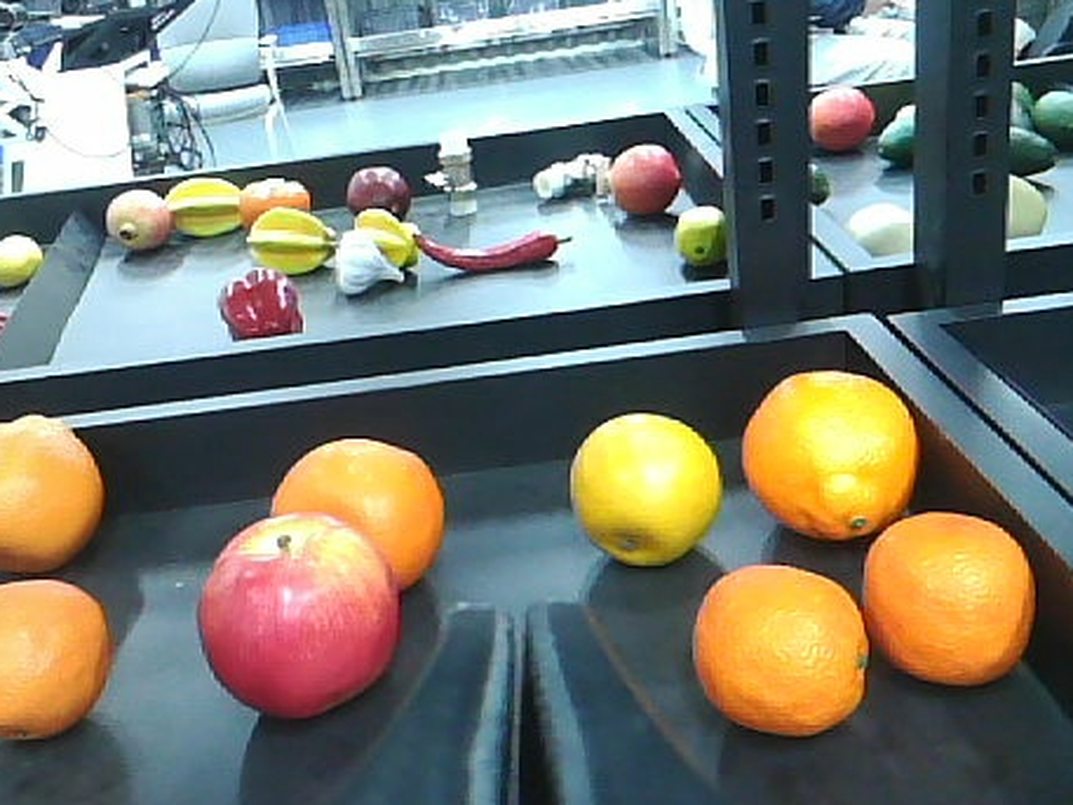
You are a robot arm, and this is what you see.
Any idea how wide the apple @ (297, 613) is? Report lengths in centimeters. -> 9.3 cm
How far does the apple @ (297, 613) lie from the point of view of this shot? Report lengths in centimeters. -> 52.9 cm
